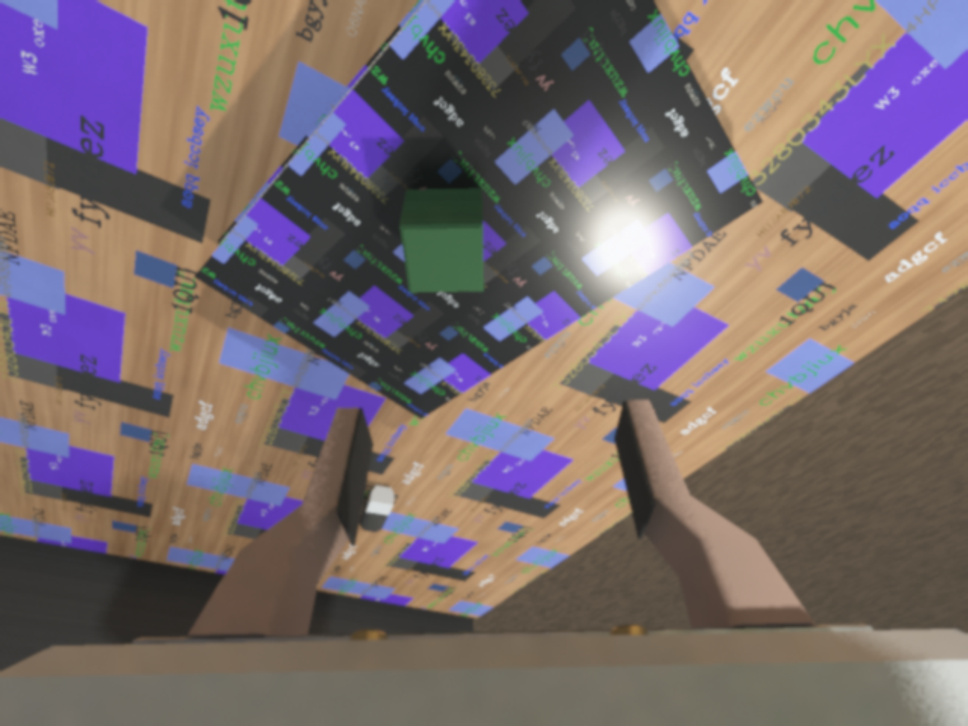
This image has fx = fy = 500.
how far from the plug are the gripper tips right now about 30.9 cm
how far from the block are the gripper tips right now about 8.7 cm
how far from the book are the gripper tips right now about 11.9 cm
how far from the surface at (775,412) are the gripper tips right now about 30.8 cm
